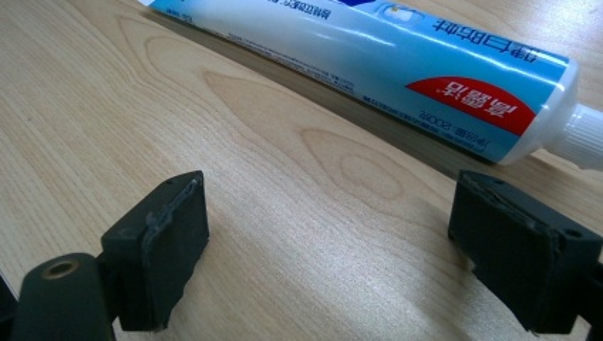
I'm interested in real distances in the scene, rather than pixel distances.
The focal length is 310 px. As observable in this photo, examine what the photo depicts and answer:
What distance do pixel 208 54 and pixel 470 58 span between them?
0.116 metres

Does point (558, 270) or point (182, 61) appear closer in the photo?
point (558, 270)

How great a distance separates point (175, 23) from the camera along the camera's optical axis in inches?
6.54

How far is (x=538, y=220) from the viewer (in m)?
0.061

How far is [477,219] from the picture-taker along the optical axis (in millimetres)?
77

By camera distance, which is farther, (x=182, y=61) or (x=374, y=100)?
(x=182, y=61)

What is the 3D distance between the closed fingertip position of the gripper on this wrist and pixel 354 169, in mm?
14

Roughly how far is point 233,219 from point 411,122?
75 millimetres

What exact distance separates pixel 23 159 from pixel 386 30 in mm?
146

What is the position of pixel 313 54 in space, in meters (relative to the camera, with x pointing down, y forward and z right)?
(-0.046, 0.122, 0.005)

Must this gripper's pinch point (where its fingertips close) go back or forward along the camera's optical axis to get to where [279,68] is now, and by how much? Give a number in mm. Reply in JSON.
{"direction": "forward", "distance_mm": 34}

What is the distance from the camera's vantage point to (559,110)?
9.2 centimetres

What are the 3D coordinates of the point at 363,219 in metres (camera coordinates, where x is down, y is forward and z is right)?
(0.017, 0.107, 0.022)

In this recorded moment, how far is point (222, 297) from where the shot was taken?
0.308 ft

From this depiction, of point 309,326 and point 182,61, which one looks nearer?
point 309,326

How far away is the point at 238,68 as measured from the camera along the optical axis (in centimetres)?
14.7

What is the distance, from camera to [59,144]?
125 millimetres

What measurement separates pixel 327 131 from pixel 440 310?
0.074m

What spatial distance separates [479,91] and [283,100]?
75mm

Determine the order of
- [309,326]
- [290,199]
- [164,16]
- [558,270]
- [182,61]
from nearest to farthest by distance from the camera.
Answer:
1. [558,270]
2. [309,326]
3. [290,199]
4. [182,61]
5. [164,16]

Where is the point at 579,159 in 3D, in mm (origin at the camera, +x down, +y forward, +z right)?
(-3, 99, 90)

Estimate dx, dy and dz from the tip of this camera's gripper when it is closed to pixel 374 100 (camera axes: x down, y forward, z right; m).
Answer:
(-0.033, 0.006, 0.019)

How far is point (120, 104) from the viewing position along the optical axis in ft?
0.445

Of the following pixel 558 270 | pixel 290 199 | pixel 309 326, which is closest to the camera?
pixel 558 270

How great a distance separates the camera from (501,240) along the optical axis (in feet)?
0.227

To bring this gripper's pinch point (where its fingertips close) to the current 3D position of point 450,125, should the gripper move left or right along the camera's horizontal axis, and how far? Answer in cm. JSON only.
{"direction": "right", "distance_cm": 4.2}
